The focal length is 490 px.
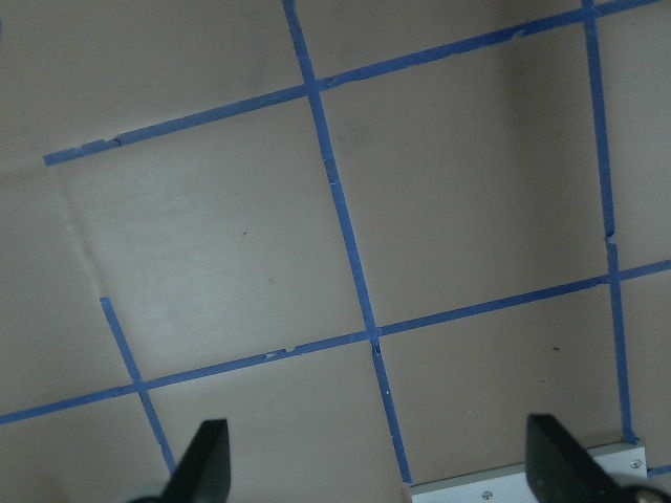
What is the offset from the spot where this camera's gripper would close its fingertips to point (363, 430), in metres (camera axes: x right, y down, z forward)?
(0.016, 0.133, 0.361)

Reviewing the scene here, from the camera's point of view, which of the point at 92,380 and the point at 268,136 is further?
the point at 92,380

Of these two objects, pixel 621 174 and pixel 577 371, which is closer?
pixel 621 174

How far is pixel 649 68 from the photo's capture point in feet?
1.358

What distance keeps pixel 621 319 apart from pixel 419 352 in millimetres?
201

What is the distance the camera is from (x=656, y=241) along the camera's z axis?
0.459 m

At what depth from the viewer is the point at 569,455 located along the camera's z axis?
11.9 cm

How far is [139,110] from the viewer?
42.6 cm

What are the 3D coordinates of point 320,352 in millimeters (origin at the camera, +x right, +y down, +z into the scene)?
(-18, 102, 494)

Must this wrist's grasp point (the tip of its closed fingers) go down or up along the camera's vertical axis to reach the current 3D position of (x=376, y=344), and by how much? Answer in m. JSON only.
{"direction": "down", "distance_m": 0.036}

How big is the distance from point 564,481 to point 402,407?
407mm

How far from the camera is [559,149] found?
43.4 cm

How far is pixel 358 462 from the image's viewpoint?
1.750 ft

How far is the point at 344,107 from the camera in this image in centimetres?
42.5

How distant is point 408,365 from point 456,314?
7.2 cm

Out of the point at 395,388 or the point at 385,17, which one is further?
the point at 395,388

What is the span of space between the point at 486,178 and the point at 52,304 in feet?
1.423

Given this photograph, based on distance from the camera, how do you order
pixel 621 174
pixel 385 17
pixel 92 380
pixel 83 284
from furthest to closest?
pixel 92 380
pixel 83 284
pixel 621 174
pixel 385 17

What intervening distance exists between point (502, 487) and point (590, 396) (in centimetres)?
13.8

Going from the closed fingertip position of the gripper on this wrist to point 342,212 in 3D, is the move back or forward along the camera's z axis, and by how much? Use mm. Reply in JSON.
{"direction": "forward", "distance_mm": 292}

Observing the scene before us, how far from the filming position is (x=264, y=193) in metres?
0.447

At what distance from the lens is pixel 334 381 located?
50.4 cm

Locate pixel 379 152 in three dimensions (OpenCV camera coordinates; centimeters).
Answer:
(3.7, -8.9, 43.6)

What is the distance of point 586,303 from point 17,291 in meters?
0.557

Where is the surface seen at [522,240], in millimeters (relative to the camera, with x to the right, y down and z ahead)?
(174, -10, 459)

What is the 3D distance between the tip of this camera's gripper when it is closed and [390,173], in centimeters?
31.1

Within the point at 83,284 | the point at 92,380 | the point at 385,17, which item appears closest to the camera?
the point at 385,17
